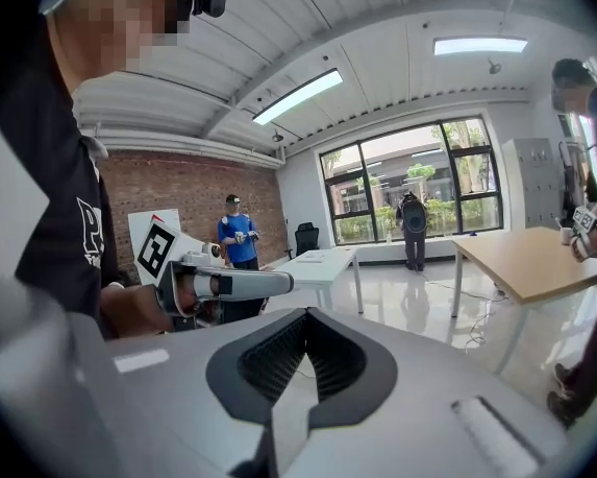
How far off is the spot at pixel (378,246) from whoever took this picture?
About 267.6 centimetres.
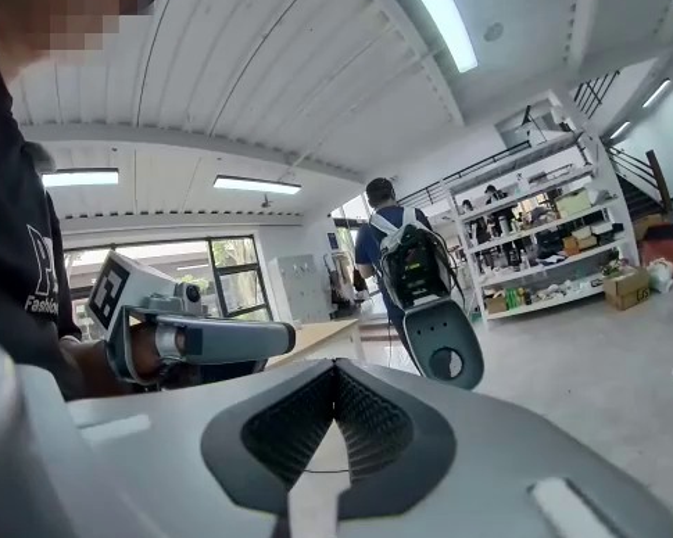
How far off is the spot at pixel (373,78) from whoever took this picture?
About 160.5 centimetres.
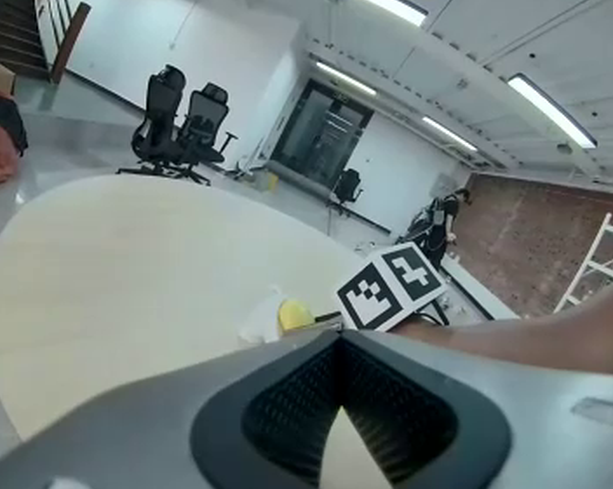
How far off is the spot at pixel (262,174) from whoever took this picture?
About 436.3 centimetres.
